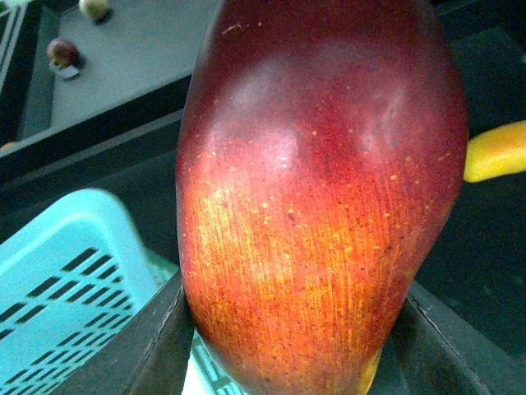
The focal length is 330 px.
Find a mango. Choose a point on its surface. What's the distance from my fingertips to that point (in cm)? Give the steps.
Where the fingertips would meet: pixel (288, 275), depth ≈ 10.0 cm
Mango: pixel (320, 181), depth ≈ 6.2 cm
Forward = object depth - fingertip depth = 6.2 - 10.0 = -3.8 cm
Right of the fingertips ≈ 0.3 cm
Down from the fingertips ≈ -2.6 cm
Distance = √(forward² + right² + down²) = √((-3.8)² + 0.3² + (-2.6)²) = 4.6 cm
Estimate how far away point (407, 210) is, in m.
0.06
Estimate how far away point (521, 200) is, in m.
0.44
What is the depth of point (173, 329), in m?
0.07
